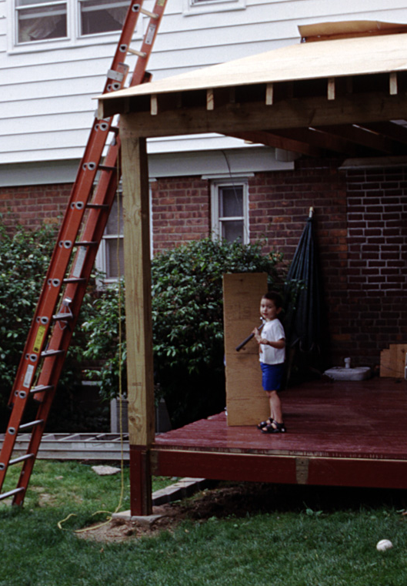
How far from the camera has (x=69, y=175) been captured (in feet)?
40.8

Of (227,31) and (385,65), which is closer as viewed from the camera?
(385,65)

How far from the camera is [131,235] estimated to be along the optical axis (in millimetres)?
7007

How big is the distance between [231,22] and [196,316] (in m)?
4.00

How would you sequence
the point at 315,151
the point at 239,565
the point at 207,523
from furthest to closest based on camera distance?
the point at 315,151
the point at 207,523
the point at 239,565

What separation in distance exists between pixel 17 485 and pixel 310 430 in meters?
2.45

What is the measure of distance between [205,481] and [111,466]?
1.41 meters

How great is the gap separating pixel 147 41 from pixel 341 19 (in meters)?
3.56

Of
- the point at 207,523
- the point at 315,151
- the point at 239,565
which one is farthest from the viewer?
the point at 315,151

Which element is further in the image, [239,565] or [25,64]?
[25,64]

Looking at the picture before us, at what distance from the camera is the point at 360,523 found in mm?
6353

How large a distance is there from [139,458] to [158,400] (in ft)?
10.0

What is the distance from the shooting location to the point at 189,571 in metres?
5.70

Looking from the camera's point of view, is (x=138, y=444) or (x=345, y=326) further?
(x=345, y=326)

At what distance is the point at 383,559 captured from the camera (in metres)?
5.52

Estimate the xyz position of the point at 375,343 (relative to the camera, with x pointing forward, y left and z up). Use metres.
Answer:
(10.92, -2.05, -0.60)

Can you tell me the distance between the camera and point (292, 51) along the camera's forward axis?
8.70 metres

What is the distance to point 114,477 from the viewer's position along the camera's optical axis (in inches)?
360

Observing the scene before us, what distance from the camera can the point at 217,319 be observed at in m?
9.78

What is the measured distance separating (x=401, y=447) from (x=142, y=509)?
6.71 ft

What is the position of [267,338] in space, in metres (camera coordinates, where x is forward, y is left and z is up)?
(7.52, -0.52, -0.37)

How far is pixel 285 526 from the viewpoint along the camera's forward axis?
6.54 meters

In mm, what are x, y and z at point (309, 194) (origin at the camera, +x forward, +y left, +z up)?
(11180, -1295, 1202)
